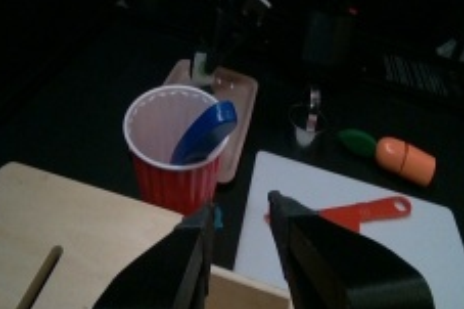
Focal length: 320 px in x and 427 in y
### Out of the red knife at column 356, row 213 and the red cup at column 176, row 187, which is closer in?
red cup

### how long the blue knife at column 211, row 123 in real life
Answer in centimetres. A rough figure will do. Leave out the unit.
6

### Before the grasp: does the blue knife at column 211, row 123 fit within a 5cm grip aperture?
yes

